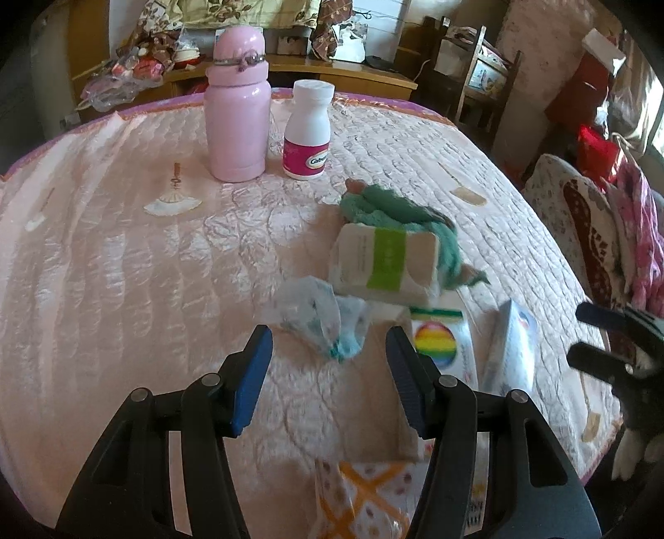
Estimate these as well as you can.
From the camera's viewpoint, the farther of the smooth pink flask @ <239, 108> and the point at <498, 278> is the point at <498, 278>.
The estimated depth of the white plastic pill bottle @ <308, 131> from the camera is 22.6 centimeters.
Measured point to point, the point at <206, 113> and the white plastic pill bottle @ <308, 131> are 10.4 centimeters apart.
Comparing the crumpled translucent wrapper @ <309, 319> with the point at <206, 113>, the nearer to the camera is the crumpled translucent wrapper @ <309, 319>.
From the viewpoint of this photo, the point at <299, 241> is 22.1 centimeters away.
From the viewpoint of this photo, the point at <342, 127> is 37.9 centimeters away.
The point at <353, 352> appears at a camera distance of 16.1 centimeters.
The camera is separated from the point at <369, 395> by 15.6 centimeters.
